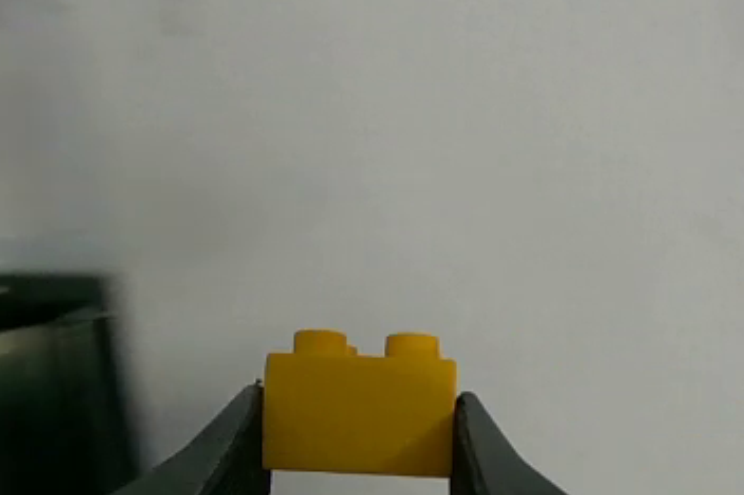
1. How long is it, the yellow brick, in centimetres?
3.1 centimeters
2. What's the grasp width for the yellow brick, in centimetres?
2.0 centimeters
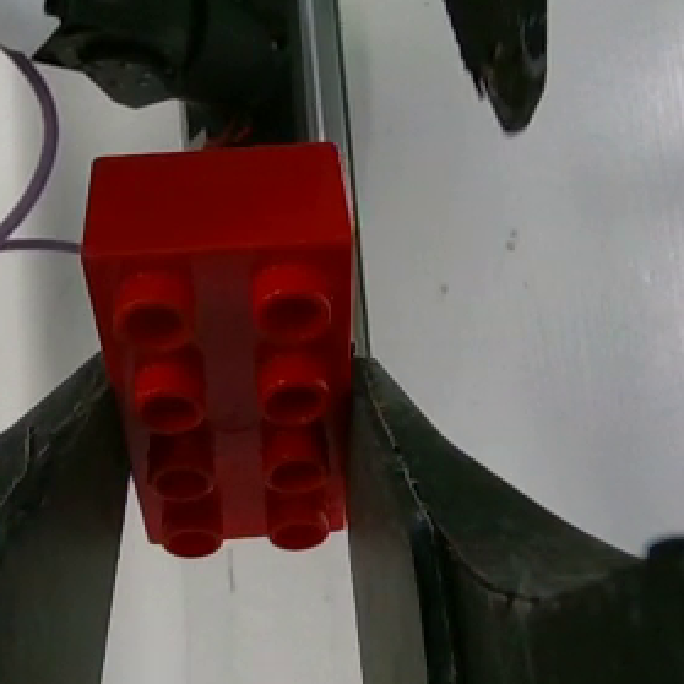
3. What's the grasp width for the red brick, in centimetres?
3.1 centimeters
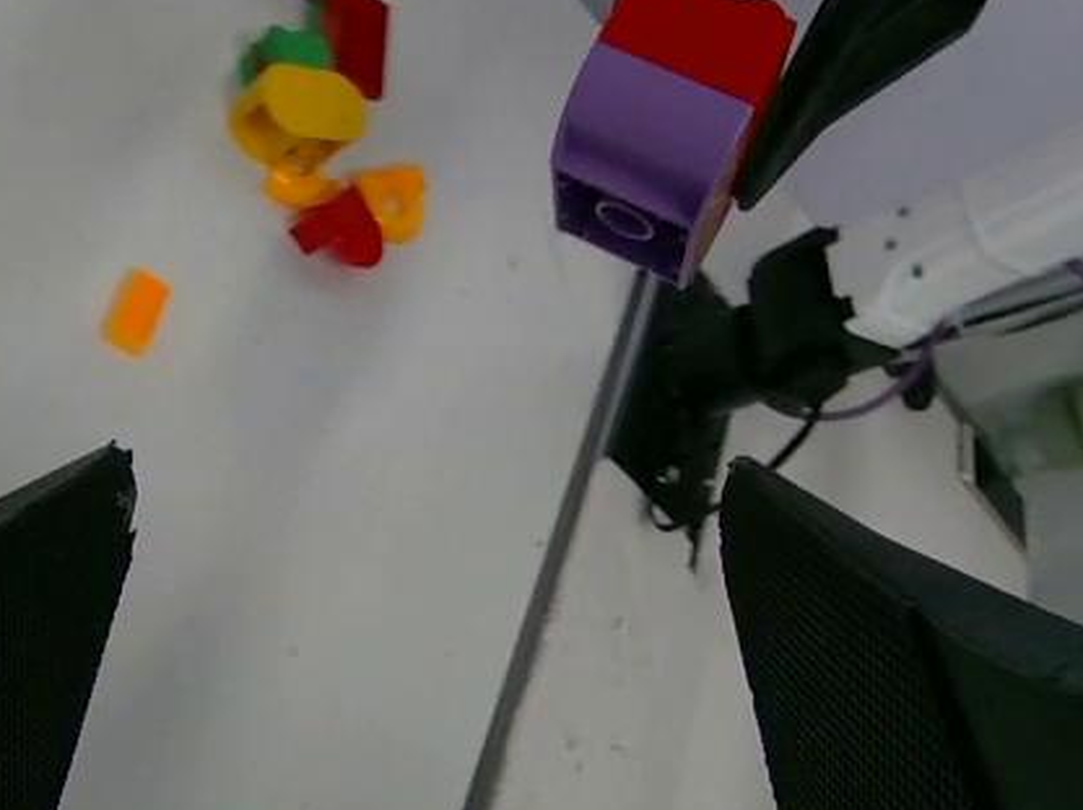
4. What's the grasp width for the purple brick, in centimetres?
3.3 centimeters
